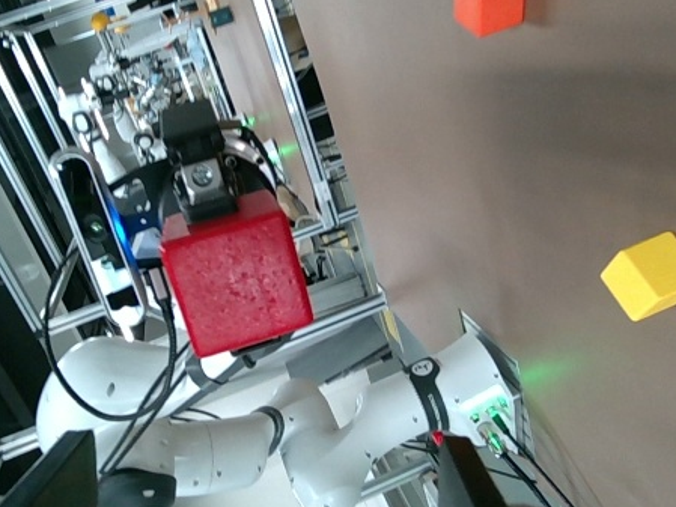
depth from camera for the spot at (194, 343)
I need it in centimeters. No need to be exact. Format: JSON
=> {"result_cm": 22}
Is the separation between the spot at (493, 321) and the camera under 240 centimetres? Format: JSON
=> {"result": true}
Estimate, in the real 3D scene, the distance from the spot at (584, 309) to the spot at (194, 343). I need it in centimeters. No need to be exact. Format: JSON
=> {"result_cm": 57}
What depth would a depth sensor at the camera report for the spot at (584, 309)? I need it in centimeters. No need to be exact. Format: JSON
=> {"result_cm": 67}
Looking at this photo, what's the depth of the spot at (182, 394)? I need it in centimeters. No need to be exact. Format: JSON
=> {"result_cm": 60}
